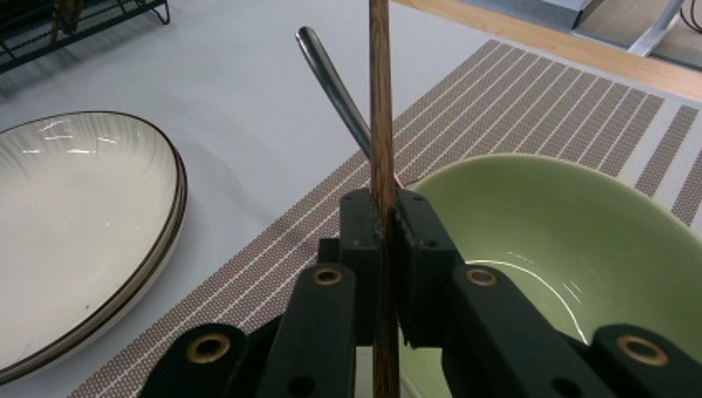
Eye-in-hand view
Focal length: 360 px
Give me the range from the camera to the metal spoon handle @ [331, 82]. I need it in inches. 5.4 inches
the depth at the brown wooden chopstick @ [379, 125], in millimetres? 104 millimetres
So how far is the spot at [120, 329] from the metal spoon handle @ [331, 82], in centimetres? 18.1 centimetres
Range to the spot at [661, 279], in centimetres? 13.9 centimetres
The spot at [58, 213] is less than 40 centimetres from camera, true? yes
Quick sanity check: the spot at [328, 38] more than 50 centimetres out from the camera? no
